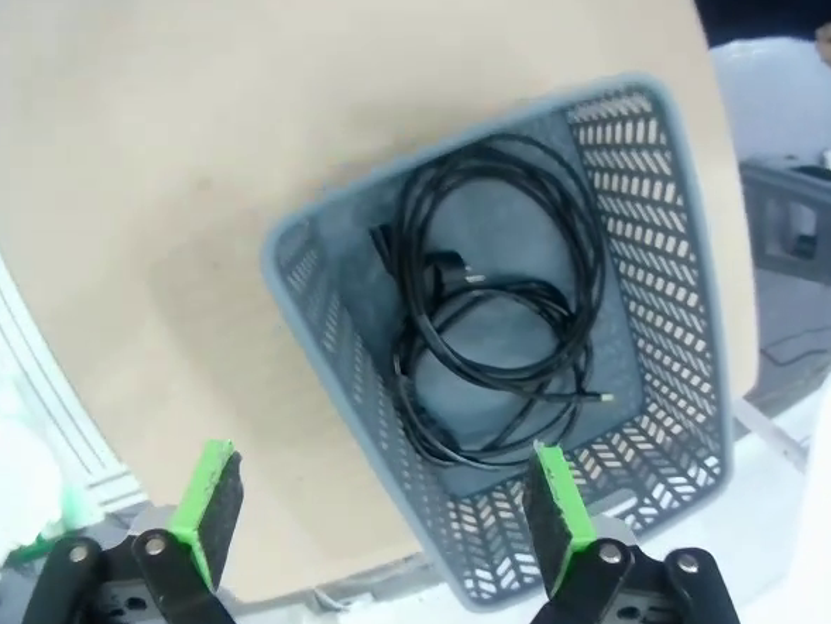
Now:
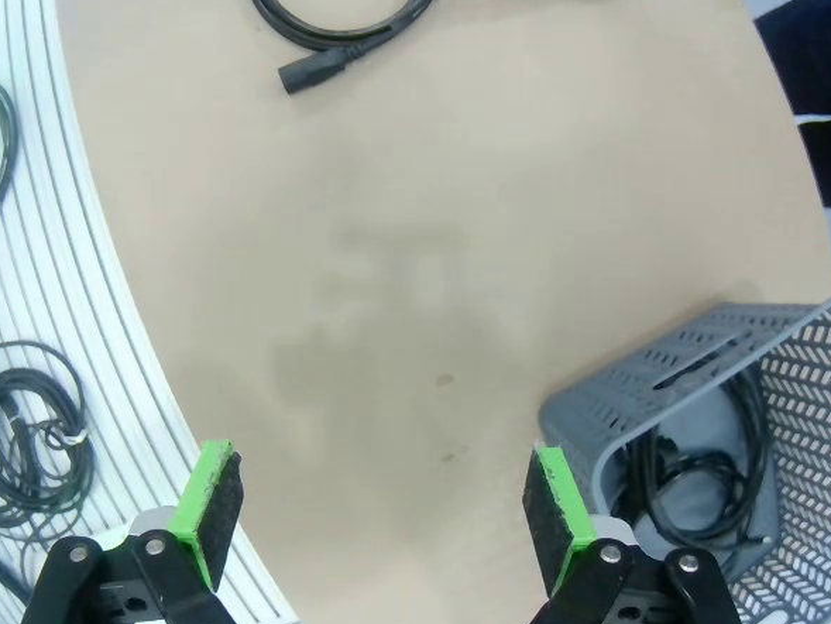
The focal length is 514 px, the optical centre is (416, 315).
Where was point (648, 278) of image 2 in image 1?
[434, 73]
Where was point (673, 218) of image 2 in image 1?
[470, 9]
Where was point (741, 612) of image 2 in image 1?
[583, 483]
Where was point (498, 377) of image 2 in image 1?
[258, 179]
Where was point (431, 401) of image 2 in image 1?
[192, 206]
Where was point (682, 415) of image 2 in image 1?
[485, 231]
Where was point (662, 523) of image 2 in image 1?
[439, 349]
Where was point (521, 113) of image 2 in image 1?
out of view
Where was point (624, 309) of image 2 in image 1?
[403, 106]
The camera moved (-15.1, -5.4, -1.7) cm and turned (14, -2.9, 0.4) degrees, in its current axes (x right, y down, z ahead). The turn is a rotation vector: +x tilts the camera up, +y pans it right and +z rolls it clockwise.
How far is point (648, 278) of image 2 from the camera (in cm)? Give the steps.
In image 1: (434, 73)
Lens distortion: too large to triangulate
Depth by eye ≈ 37.0 cm
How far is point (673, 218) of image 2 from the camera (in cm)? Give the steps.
In image 1: (470, 9)
Lens distortion: too large to triangulate
Depth by eye ≈ 36.7 cm
